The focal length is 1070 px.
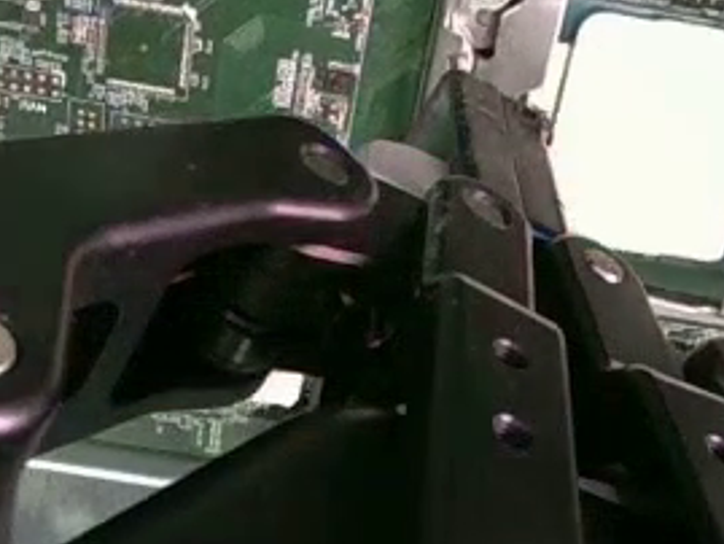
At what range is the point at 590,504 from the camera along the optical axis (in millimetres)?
93

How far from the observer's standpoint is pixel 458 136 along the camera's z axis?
0.479ft

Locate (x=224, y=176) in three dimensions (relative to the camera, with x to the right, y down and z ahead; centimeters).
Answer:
(-1.3, -0.9, 10.1)

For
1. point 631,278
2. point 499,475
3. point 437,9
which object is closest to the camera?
point 499,475

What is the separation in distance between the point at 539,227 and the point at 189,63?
0.086 m

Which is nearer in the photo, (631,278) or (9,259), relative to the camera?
(9,259)

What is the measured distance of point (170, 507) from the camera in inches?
2.88

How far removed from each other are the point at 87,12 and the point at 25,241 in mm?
119

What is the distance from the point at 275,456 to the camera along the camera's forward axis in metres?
0.081

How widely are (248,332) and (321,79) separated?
96mm

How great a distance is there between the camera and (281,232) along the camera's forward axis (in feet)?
0.338

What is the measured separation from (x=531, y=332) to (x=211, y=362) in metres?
0.032

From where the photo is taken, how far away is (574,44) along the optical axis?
18.1 centimetres

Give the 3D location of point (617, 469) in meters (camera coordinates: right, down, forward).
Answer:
(0.024, 0.018, 0.100)

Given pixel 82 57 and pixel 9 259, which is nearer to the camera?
pixel 9 259

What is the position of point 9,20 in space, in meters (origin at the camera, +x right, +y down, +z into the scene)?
(-0.063, -0.045, 0.191)

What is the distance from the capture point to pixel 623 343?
0.112 metres

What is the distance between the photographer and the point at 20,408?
69 millimetres

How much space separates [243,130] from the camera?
0.109m

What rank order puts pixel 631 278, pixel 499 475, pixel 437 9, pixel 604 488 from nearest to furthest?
pixel 499 475, pixel 604 488, pixel 631 278, pixel 437 9

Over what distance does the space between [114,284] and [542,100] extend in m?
0.114

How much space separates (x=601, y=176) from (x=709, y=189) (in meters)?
0.020
